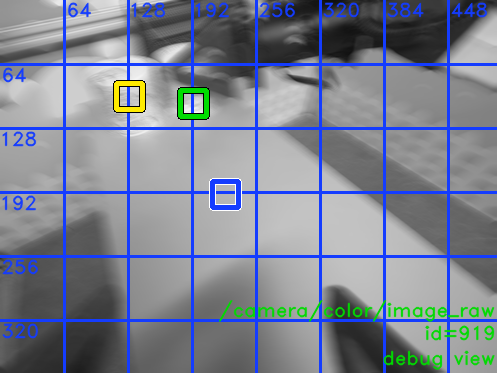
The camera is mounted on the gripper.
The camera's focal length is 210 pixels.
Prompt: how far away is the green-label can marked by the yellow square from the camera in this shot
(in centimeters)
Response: 22.7

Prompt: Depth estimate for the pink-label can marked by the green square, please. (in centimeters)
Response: 27.1

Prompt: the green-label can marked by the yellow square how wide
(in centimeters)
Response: 7.0

